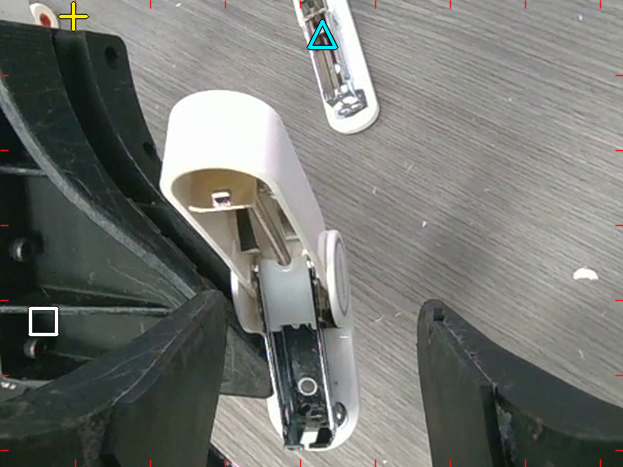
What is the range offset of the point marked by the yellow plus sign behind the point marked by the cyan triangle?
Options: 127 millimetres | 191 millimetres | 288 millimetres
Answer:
127 millimetres
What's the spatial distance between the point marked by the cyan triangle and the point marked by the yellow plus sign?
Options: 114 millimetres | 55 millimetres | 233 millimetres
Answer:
233 millimetres
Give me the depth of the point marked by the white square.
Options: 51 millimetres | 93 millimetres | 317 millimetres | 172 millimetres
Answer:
172 millimetres
